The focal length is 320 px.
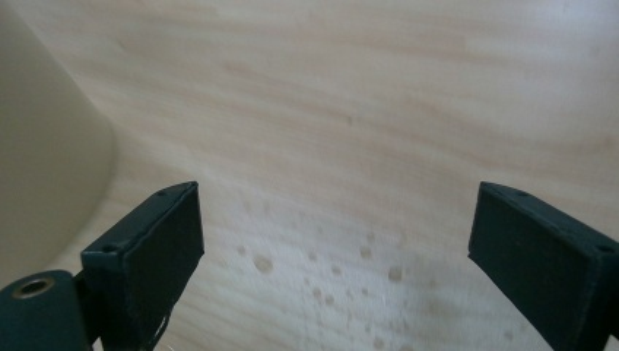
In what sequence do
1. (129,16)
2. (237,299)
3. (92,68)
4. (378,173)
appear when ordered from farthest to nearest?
(129,16) → (92,68) → (378,173) → (237,299)

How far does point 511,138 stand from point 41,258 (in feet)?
0.76

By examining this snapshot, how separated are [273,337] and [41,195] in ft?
0.37

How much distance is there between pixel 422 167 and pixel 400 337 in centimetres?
7.7

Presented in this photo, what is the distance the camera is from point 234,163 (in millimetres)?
167

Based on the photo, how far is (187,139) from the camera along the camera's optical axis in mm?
178

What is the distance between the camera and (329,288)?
0.427ft

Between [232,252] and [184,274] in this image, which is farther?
[232,252]

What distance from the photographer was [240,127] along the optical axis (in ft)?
0.58

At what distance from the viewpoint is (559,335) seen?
6.5 cm

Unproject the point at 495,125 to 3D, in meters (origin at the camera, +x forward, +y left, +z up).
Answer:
(0.164, -0.097, 0.026)

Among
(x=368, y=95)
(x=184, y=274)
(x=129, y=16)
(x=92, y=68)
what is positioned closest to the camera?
(x=184, y=274)

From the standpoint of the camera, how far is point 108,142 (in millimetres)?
174

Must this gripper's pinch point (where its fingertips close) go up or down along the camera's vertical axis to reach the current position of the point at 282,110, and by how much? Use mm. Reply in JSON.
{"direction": "up", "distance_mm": 44}

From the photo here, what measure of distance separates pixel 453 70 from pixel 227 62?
0.14 meters

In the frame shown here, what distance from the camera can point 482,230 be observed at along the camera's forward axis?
87 mm

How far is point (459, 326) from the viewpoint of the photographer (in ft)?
0.39

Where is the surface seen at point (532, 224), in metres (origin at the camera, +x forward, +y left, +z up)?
(0.071, -0.051, -0.011)

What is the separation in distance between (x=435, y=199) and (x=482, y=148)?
3.9 centimetres

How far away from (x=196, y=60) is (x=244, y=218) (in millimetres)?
125

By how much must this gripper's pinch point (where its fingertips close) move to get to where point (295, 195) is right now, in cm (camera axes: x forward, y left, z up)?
(4.1, 1.5, -0.3)

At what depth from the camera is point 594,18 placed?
0.20 metres

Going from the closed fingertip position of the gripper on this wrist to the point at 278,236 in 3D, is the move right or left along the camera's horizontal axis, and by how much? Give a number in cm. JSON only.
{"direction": "left", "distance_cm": 2.3}

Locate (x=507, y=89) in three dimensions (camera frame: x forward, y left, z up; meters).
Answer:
(0.175, -0.111, 0.047)

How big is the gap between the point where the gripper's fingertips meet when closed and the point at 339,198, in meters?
0.04

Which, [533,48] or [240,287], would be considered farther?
[533,48]

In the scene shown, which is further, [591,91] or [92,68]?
[92,68]
